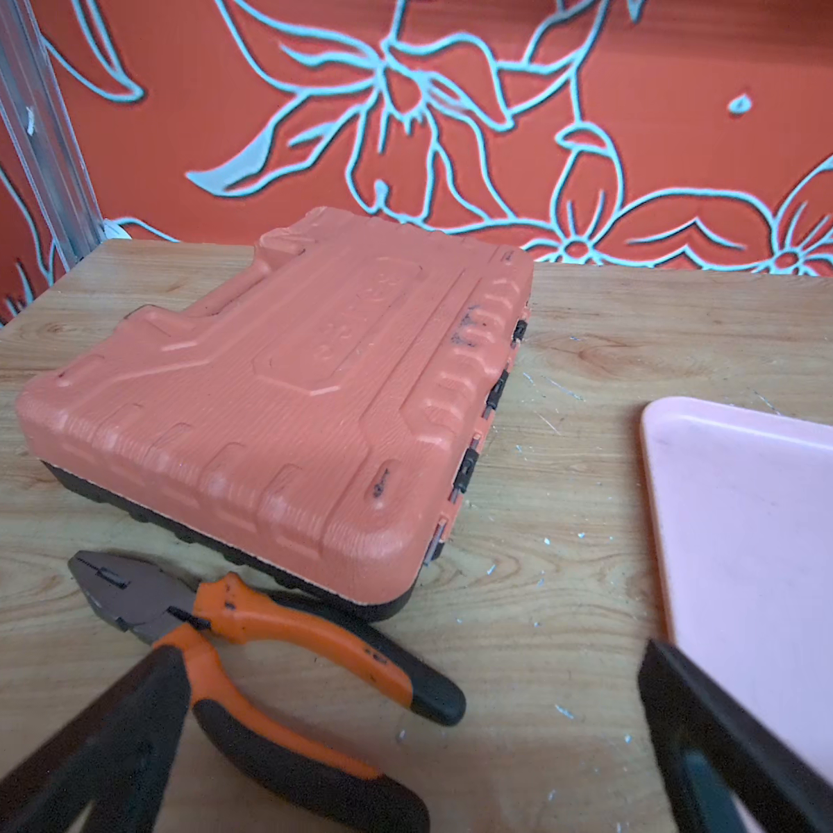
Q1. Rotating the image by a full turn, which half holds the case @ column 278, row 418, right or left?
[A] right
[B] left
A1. B

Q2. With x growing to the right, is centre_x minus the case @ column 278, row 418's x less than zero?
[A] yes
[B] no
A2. B

